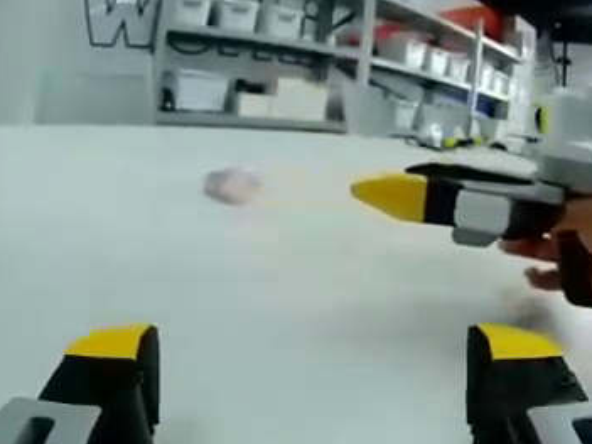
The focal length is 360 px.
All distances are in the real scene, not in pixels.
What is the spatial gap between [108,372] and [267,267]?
0.190 meters

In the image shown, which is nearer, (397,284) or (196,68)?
(397,284)

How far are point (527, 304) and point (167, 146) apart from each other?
70.5 cm

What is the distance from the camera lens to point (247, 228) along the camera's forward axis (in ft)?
1.106

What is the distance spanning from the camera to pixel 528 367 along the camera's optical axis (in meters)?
0.079

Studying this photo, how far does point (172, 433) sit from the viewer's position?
0.391 feet

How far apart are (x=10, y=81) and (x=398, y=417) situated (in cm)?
283.5

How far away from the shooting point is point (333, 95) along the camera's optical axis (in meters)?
2.772

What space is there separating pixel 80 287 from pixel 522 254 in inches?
12.37

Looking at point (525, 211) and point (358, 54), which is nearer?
point (525, 211)

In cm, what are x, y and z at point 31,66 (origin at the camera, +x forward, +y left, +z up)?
(185.5, 191.4, 101.1)

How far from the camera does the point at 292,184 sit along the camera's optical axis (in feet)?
1.709

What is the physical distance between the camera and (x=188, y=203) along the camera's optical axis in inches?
15.28

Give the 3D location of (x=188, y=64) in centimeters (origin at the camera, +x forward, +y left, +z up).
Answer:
(250.5, 85.5, 119.2)

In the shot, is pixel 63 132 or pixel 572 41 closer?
pixel 63 132

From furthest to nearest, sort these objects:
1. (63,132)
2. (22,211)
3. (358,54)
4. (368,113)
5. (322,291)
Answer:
(358,54)
(368,113)
(63,132)
(22,211)
(322,291)

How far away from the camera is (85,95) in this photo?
1153mm

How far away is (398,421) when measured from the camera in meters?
0.135

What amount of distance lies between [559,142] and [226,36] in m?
2.357

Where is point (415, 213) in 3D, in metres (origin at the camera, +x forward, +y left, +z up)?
(0.201, -0.069, 0.004)

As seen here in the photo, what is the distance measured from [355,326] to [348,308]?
20mm

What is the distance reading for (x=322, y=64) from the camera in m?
3.041

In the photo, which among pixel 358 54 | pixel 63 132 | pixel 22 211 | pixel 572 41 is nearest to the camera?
pixel 22 211
